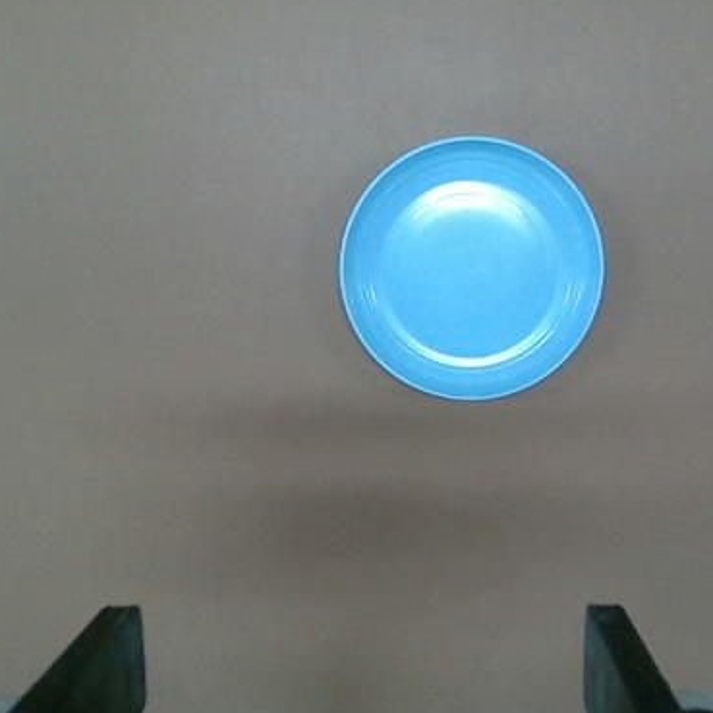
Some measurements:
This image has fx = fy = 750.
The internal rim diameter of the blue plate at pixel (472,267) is 19 centimeters.
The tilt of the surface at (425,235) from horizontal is 1°.
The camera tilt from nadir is 10°.
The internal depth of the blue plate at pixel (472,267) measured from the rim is 2 centimeters.
